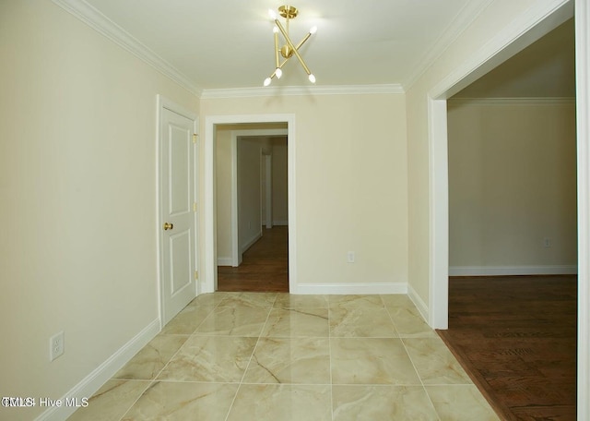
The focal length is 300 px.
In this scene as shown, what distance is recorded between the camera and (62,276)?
164 centimetres

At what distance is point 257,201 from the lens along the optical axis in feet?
23.8

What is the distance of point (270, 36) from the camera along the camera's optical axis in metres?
2.23

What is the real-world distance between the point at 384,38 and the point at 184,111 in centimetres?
200

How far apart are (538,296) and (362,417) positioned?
2.96m

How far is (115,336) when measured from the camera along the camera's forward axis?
2.09 metres

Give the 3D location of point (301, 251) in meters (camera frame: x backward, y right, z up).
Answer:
(-3.49, 0.08, -0.48)

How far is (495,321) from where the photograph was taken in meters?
2.77

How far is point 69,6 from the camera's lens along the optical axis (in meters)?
1.69

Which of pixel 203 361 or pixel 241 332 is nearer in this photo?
pixel 203 361

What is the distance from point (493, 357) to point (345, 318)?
3.86ft

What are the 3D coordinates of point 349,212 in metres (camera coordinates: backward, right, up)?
(-3.45, 0.63, -0.03)

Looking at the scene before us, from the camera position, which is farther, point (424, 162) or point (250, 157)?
point (250, 157)

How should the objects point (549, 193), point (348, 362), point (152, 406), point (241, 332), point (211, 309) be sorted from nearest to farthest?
point (152, 406), point (348, 362), point (241, 332), point (211, 309), point (549, 193)

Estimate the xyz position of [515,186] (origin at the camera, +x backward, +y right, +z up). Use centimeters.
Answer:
(-418, 308, 34)

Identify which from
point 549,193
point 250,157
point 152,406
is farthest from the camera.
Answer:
point 250,157

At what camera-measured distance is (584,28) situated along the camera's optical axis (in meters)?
1.08

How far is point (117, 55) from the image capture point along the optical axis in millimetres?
2105

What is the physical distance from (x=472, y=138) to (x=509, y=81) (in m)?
0.93

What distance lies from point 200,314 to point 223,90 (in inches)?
96.0

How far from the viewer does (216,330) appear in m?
2.65

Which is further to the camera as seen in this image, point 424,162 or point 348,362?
point 424,162

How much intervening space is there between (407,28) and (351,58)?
22.1 inches
